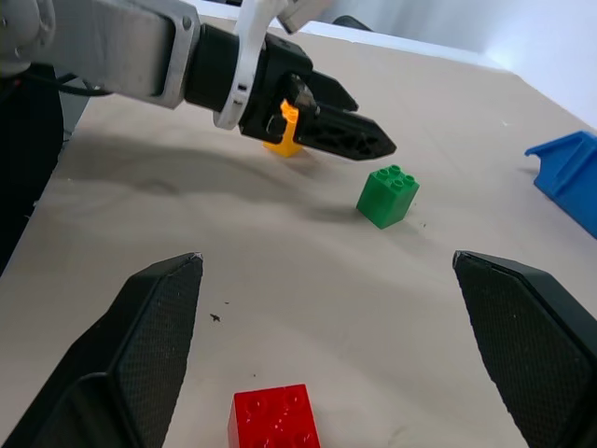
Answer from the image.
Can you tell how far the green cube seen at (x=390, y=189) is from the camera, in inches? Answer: About 11.0 in from the camera.
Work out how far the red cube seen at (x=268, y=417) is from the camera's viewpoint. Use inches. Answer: The camera is 5.4 in from the red cube seen at (x=268, y=417).
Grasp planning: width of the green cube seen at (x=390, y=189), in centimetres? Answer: 4.0 cm, roughly.
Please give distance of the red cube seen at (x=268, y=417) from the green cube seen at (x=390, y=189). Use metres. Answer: Close to 0.192 m.
